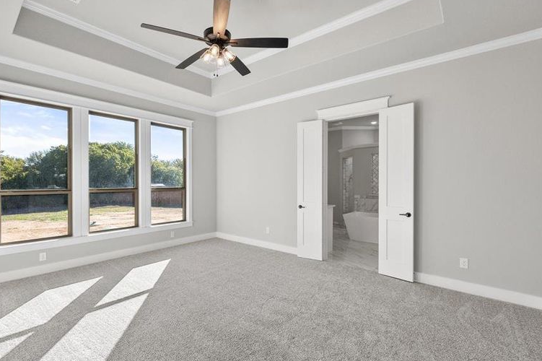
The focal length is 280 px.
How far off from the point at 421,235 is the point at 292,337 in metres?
2.30

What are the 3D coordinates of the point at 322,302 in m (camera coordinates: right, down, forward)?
(0.55, 1.31, 2.98)

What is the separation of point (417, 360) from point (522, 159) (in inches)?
95.1

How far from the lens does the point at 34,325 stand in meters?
2.30

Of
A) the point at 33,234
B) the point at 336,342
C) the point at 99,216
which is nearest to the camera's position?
the point at 336,342

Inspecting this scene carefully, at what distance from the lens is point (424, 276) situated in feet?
11.8

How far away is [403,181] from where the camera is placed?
12.2 feet

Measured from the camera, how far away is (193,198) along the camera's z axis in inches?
223

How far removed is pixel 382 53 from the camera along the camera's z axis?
3.44m

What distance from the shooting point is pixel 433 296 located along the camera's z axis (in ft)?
10.4

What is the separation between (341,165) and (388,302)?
5.83 metres

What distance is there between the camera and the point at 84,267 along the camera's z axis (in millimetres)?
3876

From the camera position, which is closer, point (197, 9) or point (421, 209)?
point (197, 9)

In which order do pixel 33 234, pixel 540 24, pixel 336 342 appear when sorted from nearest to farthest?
pixel 336 342 → pixel 540 24 → pixel 33 234

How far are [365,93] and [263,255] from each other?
9.96 feet

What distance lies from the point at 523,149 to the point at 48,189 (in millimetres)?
5870

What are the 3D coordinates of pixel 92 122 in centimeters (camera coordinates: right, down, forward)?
(-286, -93, 424)

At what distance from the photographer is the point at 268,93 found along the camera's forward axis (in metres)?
4.88

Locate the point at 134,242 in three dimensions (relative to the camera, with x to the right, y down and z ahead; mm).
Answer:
(-2401, 1083, 4641)

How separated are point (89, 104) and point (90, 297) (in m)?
2.85

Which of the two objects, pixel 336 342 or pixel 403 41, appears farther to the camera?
pixel 403 41

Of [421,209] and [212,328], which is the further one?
[421,209]

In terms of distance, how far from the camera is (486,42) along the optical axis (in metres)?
3.24
